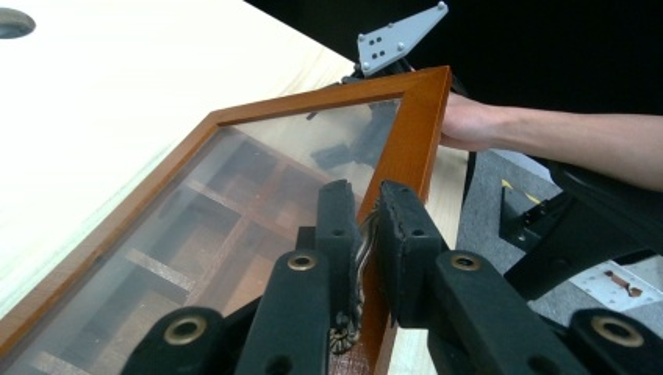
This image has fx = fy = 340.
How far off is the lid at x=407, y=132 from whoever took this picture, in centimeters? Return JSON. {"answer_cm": 18.3}
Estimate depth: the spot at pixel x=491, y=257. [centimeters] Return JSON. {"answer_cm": 136.6}
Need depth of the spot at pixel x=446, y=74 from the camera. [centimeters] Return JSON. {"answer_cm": 20.9}
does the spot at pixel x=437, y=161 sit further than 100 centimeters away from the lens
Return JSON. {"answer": false}
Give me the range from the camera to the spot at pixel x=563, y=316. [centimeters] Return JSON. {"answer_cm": 126.6}
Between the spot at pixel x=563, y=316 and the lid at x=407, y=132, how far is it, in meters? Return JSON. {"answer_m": 1.460}
